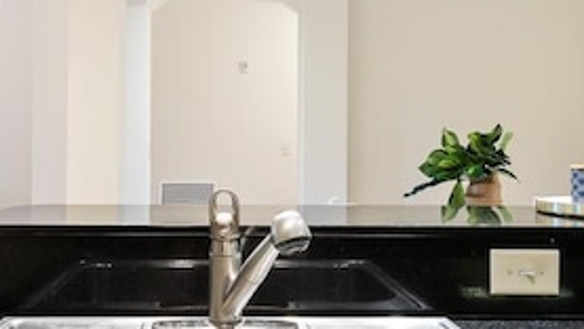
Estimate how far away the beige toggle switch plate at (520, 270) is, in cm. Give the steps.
Edge pixels: (488, 272), (560, 272)
Real size ≈ 12.1 cm
Apparent size = 560 - 488 = 72 px
Focal length ≈ 660 px
Distance from the camera = focal length * real size / apparent size = 660 * 12.1 / 72 = 110.9 cm
